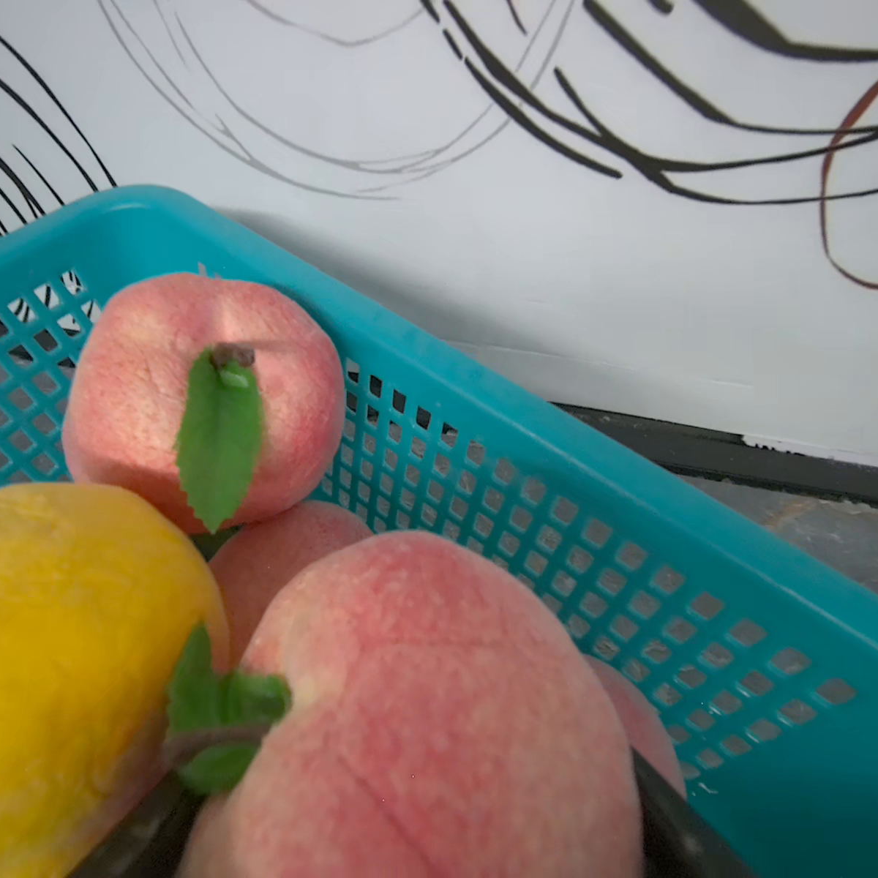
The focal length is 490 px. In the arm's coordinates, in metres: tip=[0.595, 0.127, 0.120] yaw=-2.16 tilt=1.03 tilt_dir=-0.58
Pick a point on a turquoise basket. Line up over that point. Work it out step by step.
Turquoise basket: pixel (872, 754)
Going straight down, the gripper lands at: (413, 716)
Offset right in the picture ≈ 0.115 m
Offset up in the picture ≈ -0.004 m
Picture right, in the arm's axes = (cos(yaw), sin(yaw)) = (cos(-2.16), sin(-2.16)) = (-0.556, -0.831)
Picture up, in the arm's axes = (-sin(yaw), cos(yaw)) = (0.831, -0.556)
Move = offset right · picture right + offset up · picture up = 0.115 · (-0.556, -0.831) + (-0.004) · (0.831, -0.556) = (-0.067, -0.093) m
Goal = tip + move = (0.595, 0.127) + (-0.067, -0.093) = (0.528, 0.034) m
Distance to move = √((-0.067)² + (-0.093)²) = 0.115 m
Lined up already (within 0.02 m)? 0.115 ≥ 0.02, so no
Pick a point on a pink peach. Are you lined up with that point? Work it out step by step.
Pink peach: pixel (174, 315)
Going straight down, the gripper lands at: (413, 716)
Offset right in the picture ≈ -0.067 m
Offset up in the picture ≈ 0.090 m
Picture right, in the arm's axes = (cos(yaw), sin(yaw)) = (cos(-2.16), sin(-2.16)) = (-0.556, -0.831)
Picture up, in the arm's axes = (-sin(yaw), cos(yaw)) = (0.831, -0.556)
Move = offset right · picture right + offset up · picture up = -0.067 · (-0.556, -0.831) + 0.090 · (0.831, -0.556) = (0.112, 0.006) m
Goal = tip + move = (0.595, 0.127) + (0.112, 0.006) = (0.707, 0.133) m
Distance to move = √(0.112² + 0.006²) = 0.112 m
Lined up (within 0.02 m)? 0.112 ≥ 0.02, so no
